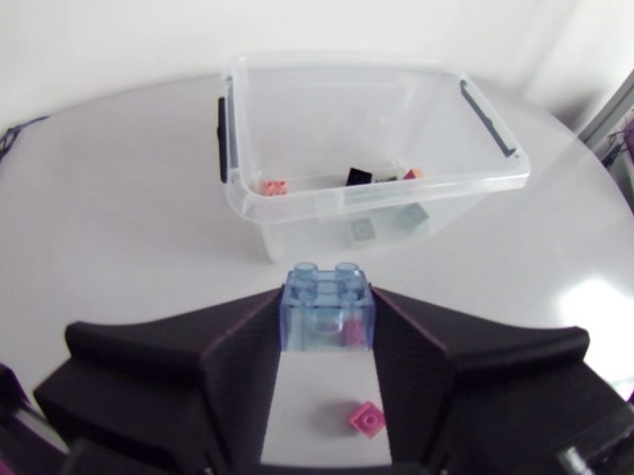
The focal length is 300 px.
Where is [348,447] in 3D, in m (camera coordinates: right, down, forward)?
(0.031, 0.232, 0.268)

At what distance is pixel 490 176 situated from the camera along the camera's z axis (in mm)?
222

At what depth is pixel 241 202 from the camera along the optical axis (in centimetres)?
18.7

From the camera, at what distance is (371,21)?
465mm

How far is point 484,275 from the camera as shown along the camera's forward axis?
1.249 feet

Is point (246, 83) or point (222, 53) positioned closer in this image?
point (246, 83)

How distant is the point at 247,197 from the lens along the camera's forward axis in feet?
0.605

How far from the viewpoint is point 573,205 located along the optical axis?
48.3 cm

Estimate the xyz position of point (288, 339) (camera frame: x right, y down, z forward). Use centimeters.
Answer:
(-1.0, 3.6, 10.1)

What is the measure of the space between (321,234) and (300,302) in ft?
0.686

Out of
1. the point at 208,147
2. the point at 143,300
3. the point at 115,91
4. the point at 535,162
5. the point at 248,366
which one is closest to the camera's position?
the point at 248,366

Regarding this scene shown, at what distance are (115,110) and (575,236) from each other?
93.9 cm

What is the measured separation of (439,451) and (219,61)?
613 mm

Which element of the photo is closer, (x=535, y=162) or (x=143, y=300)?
(x=143, y=300)

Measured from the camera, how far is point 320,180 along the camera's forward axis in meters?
0.414

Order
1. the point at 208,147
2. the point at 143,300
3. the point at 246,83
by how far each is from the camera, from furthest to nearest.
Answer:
the point at 208,147, the point at 143,300, the point at 246,83

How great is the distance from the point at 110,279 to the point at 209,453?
36.2cm

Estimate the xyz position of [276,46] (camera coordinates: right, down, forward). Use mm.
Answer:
(-80, -361, 483)

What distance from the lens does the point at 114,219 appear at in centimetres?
34.6

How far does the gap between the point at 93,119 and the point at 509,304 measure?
2.549 feet

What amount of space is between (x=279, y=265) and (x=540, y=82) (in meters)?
0.993

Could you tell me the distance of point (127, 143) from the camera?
404 millimetres

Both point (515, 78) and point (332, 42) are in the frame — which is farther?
point (515, 78)
